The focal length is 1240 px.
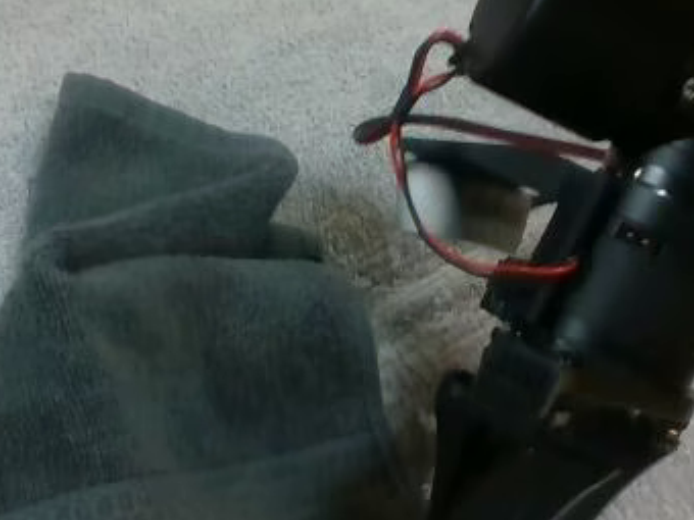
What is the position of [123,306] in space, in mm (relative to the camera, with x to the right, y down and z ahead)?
(-72, 15, 402)

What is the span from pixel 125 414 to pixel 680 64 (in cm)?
19.5

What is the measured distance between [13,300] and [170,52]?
153 millimetres

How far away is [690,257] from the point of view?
12.17 inches

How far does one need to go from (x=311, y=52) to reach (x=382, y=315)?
132 millimetres

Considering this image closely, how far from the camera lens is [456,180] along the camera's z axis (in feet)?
1.308

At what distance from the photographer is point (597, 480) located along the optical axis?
0.313 meters

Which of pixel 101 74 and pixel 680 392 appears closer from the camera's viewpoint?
pixel 680 392

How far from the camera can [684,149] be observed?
0.313m

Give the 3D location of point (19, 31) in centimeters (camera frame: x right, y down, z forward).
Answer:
(-12.9, -9.0, 49.6)

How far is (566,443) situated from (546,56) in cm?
9.7

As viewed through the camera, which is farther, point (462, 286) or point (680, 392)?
point (462, 286)

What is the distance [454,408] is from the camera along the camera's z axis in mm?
324

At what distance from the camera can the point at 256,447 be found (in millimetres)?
404

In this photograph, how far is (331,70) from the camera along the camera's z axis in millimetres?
530

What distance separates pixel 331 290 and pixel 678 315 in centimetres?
14.7

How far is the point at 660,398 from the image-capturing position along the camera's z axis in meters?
0.312

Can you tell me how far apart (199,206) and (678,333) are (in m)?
0.183

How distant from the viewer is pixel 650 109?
1.028 ft

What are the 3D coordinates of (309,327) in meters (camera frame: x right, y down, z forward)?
(-0.013, 0.023, 0.419)
